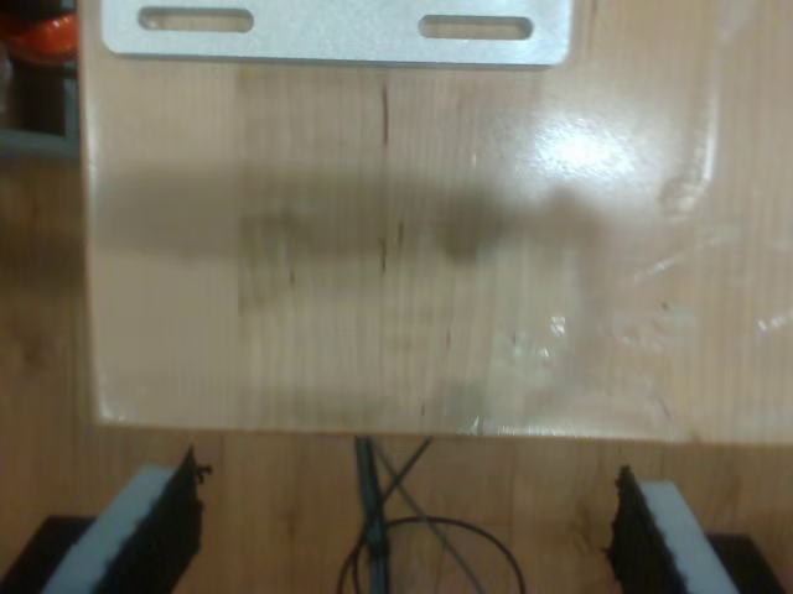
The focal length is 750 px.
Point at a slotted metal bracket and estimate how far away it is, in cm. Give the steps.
Location: (336, 30)
Edges: (102, 34), (570, 34)
Apparent span = 570 - 102 = 468 px
Real span ≈ 12.9 cm
Distance = focal length × real span / apparent span = 750 × 12.9 / 468 = 20.7 cm
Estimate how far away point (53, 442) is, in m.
1.07
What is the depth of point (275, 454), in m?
1.05
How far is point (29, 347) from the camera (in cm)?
104.1
